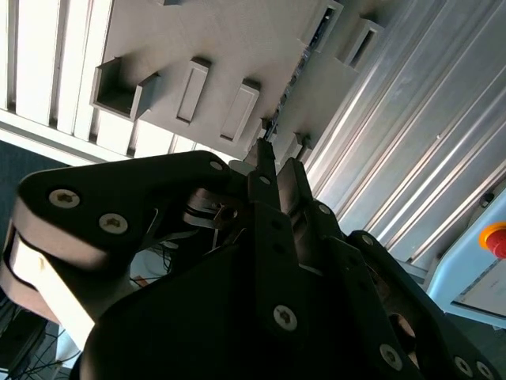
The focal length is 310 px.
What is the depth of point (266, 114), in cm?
29.2
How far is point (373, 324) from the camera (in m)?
0.076
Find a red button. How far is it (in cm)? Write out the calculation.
Position in the image: (496, 241)
Endpoints: (496, 231), (496, 255)
Span in pixels = 255 - 231 = 24 px
Physical span ~ 2.4 cm
Depth = focal length * physical span / span in pixels = 310 * 2.4 / 24 = 31.0 cm
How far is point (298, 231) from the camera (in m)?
0.125
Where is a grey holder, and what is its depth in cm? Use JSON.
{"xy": [120, 100], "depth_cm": 27.1}
